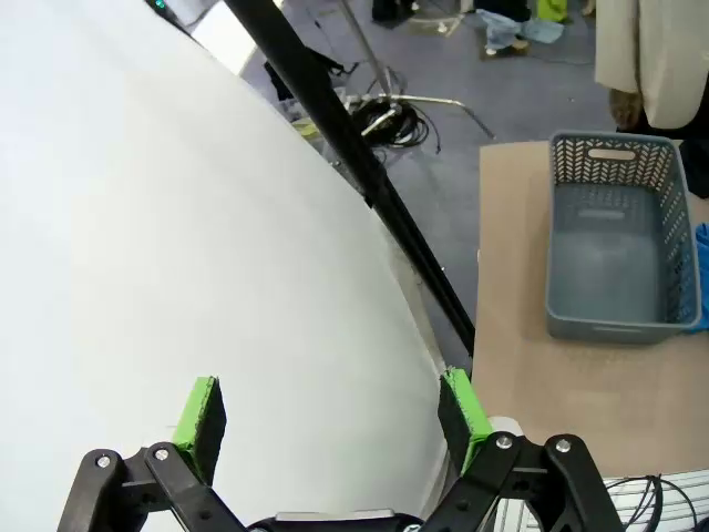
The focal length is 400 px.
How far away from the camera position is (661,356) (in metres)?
0.47

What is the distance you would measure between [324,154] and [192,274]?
1689 millimetres

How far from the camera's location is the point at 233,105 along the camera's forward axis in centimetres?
90.6

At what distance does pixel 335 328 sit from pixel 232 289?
0.31m

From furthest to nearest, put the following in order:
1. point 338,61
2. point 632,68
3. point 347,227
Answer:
point 338,61
point 347,227
point 632,68

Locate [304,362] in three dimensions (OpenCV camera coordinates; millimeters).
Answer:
(-76, 147, 609)

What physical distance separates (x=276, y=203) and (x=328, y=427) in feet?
1.50

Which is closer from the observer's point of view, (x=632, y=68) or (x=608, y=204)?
(x=608, y=204)

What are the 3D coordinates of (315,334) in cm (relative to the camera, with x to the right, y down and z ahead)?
(-6.6, 11.4, 68.7)

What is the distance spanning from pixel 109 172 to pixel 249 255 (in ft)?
0.86

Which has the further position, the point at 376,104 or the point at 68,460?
the point at 376,104

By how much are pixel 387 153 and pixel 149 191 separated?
1718 mm

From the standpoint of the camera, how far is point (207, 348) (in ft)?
1.38

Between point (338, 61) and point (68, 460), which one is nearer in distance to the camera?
point (68, 460)

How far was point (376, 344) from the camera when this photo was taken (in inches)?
37.96

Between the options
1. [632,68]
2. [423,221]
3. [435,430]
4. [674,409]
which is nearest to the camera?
[674,409]

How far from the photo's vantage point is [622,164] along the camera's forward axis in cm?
54.9

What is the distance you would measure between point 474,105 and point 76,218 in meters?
2.00

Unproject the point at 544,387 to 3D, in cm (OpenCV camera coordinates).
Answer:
(28.4, 17.7, 53.3)

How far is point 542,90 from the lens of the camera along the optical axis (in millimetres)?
1790

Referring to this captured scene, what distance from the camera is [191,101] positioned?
0.67m

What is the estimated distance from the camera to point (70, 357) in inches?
10.19

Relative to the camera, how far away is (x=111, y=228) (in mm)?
355
